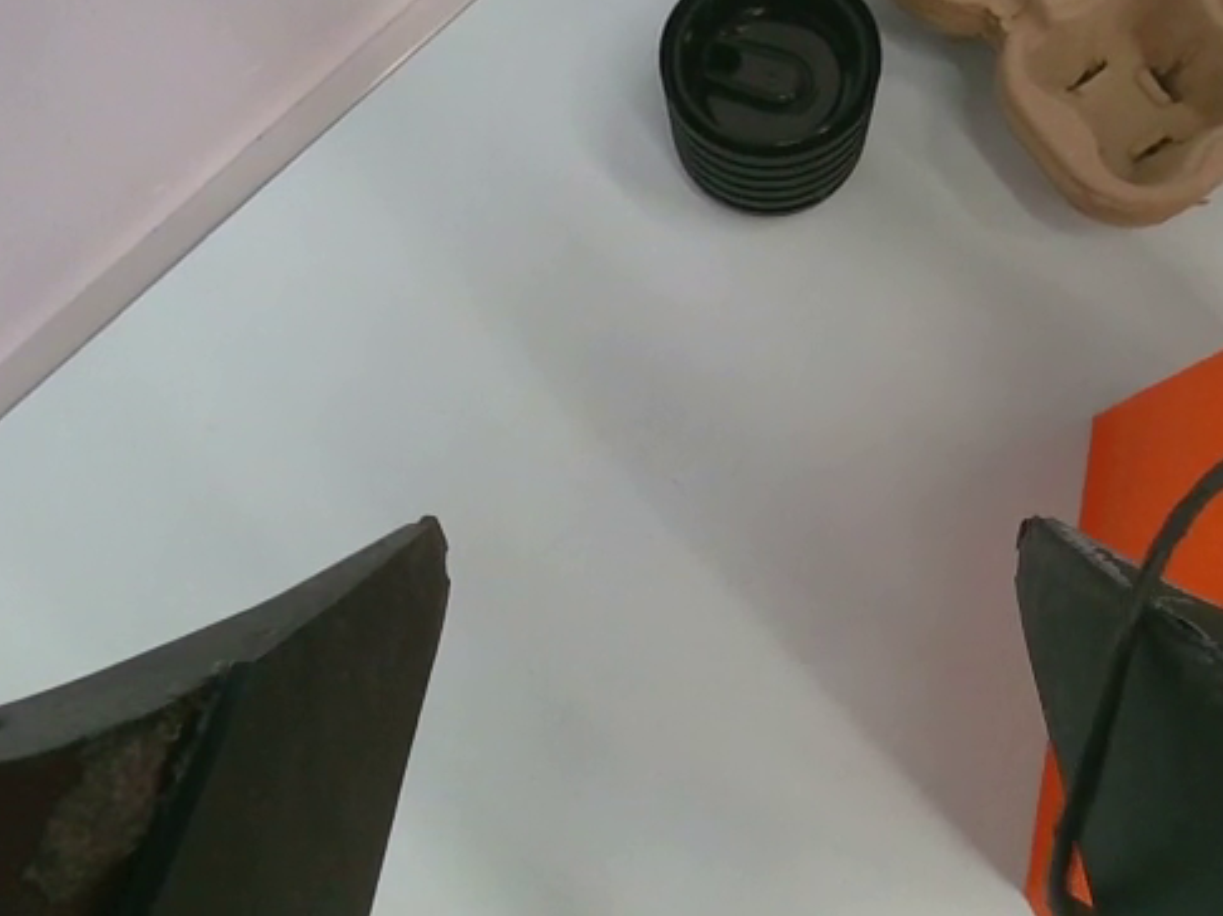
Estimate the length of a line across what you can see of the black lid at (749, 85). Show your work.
Real size ≈ 8.4 cm
Endpoints: (665, 85), (874, 85)
Size in the image = 874 - 665 = 209 px
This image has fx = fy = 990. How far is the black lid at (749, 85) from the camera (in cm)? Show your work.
Depth = focal length × real size / size in the image = 990 × 8.4 / 209 = 39.8 cm
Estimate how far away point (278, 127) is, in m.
0.49
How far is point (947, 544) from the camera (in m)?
0.44
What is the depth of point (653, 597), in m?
0.44
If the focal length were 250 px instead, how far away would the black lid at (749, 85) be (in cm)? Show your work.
Depth = focal length × real size / size in the image = 250 × 8.4 / 209 = 10.0 cm
